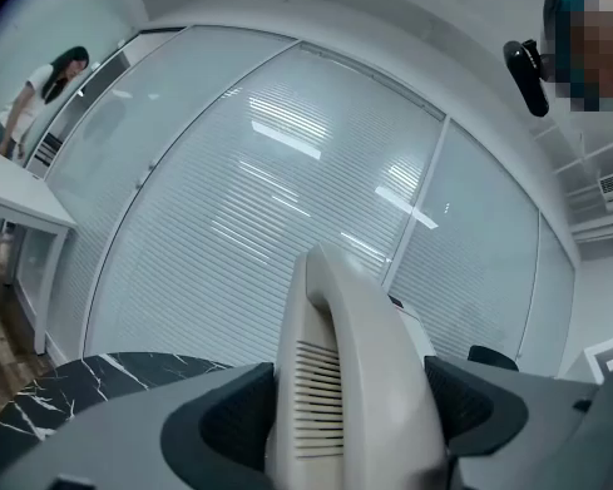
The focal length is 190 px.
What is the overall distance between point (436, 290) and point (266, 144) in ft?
3.049

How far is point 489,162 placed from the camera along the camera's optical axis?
817 millimetres

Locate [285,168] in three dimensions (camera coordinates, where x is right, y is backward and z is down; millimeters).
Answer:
(-88, -726, -297)

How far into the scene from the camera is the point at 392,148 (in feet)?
2.565

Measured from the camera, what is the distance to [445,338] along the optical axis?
607 mm

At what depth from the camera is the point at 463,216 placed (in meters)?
0.725

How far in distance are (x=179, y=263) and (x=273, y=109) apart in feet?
2.450

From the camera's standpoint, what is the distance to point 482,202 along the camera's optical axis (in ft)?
2.456

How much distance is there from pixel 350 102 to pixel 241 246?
0.860 m

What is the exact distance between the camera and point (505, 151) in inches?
33.07

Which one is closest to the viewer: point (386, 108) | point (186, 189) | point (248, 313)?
point (248, 313)

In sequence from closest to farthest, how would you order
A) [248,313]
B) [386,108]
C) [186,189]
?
[248,313] → [186,189] → [386,108]

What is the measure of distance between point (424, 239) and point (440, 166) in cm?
43.8

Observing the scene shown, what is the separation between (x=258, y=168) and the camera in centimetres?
72.1

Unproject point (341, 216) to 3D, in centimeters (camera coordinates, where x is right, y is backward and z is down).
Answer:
(13.0, -70.0, -11.0)

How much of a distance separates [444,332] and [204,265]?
0.982 m

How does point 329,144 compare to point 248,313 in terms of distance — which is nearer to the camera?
point 248,313

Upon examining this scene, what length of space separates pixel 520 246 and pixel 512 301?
369mm

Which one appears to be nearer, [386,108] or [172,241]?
[172,241]

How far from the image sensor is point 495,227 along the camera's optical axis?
0.721 meters

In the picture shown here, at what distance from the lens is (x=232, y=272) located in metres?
0.640

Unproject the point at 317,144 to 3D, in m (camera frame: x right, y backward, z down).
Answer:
(0.036, -0.758, -0.423)

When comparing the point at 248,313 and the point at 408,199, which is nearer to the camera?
the point at 248,313
